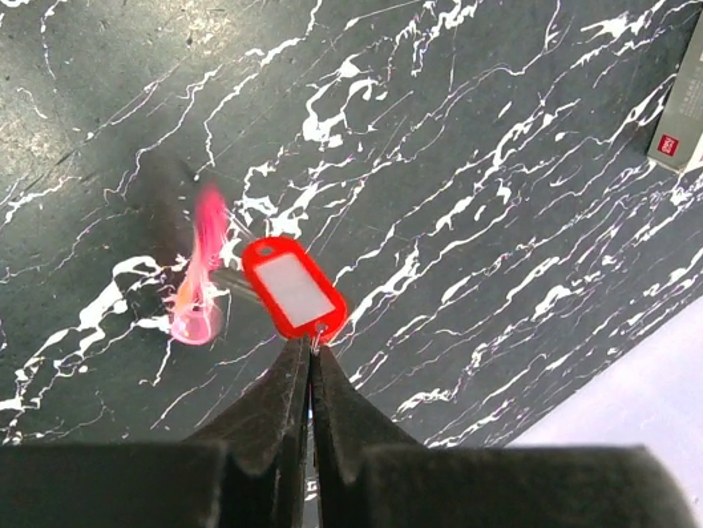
With the surface at (101,204) set to zero depth, the surface at (627,200) sits at 21.6 cm.
The distance between the lens and the surface at (52,375) is 25.2 cm.
The straight-line distance between the surface at (221,353) and the surface at (328,430) is 23.4 cm.
Measured point to point, the surface at (52,375) and the surface at (627,200) are 42.7 cm apart.
The distance from the surface at (102,495) to the surface at (101,204) is 21.0 cm.
